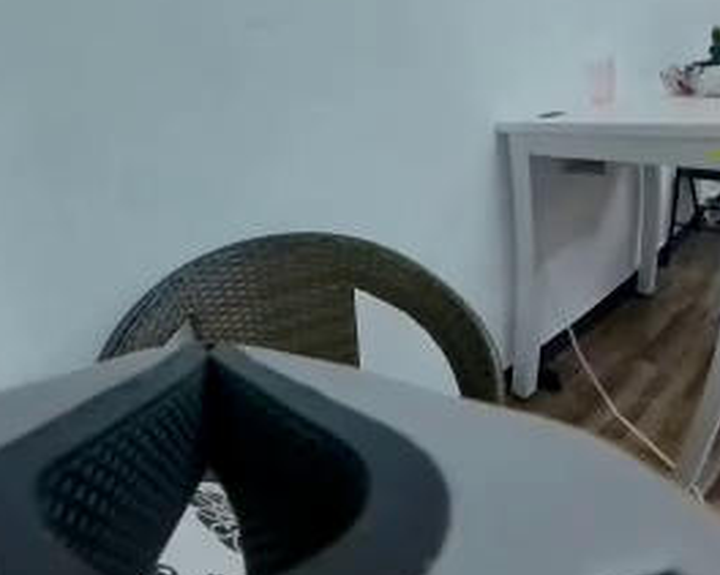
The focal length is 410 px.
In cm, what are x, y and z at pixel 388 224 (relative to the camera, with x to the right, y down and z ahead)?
(6.2, -12.8, 89.9)

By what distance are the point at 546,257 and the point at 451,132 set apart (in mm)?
490

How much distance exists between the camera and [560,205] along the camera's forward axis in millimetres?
1172

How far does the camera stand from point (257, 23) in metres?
0.612

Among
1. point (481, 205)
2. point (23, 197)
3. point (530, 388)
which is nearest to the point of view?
point (23, 197)

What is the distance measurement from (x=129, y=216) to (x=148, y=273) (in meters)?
0.111

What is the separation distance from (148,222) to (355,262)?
0.360 m

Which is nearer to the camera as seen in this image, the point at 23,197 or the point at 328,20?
the point at 23,197

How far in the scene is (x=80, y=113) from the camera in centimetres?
50.8

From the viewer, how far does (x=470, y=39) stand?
2.881ft

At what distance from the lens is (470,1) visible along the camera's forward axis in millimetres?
849

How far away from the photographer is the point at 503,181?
1.053 m

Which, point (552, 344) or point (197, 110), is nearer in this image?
point (197, 110)

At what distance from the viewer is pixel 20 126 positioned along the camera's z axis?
0.463 m

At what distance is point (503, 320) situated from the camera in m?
1.213

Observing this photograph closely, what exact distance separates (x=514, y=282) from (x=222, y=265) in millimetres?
809

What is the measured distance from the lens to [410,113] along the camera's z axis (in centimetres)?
84.3

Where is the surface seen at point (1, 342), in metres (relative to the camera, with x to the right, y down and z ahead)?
(-0.598, 0.145, 0.566)

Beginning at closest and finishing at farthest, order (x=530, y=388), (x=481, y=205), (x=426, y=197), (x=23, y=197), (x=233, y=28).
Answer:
(x=23, y=197)
(x=233, y=28)
(x=426, y=197)
(x=481, y=205)
(x=530, y=388)

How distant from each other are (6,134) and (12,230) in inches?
6.48

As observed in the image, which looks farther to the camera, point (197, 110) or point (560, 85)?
point (560, 85)

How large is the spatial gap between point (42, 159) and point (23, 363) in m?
0.383

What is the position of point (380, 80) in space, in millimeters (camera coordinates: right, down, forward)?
(61, -404, 782)
